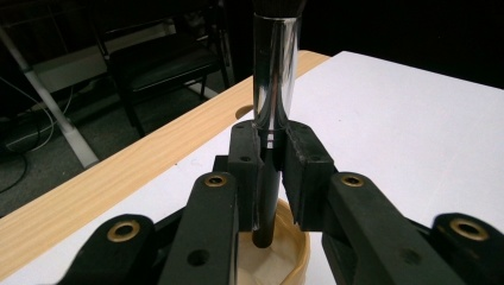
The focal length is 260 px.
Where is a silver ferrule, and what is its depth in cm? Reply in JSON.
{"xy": [275, 30], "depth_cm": 7.4}
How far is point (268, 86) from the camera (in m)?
0.087
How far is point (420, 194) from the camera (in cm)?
25.3
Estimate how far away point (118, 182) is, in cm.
31.6
